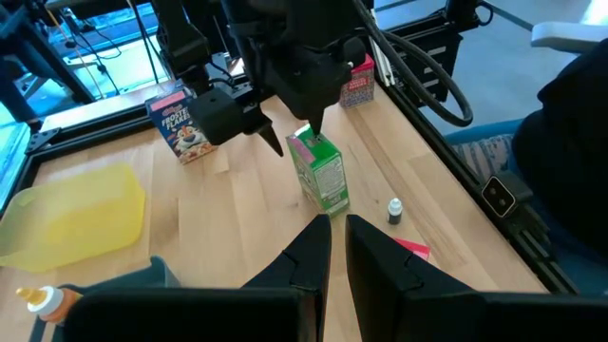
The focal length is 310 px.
Give me the range from the camera to pixel 358,247. Give it in centimetres.
Around 8.4 cm.
What depth does the camera see pixel 186,272 at in centimetres?
Around 42.9 cm.
closer to camera: pixel 198,226 or pixel 334,171?
Pixel 334,171.
Give an estimate of the distance between pixel 571,145 and pixel 334,171. Give it in centimetres.
Around 44.6 cm.
Depth reading at pixel 571,145 in centimetres?
Around 52.0 cm.
please estimate depth for pixel 97,90
Give it in centimetres.
Around 220.4 cm.
Give the depth of pixel 354,221 relative to the camera. Give it in centimetres.
Around 9.8 cm.
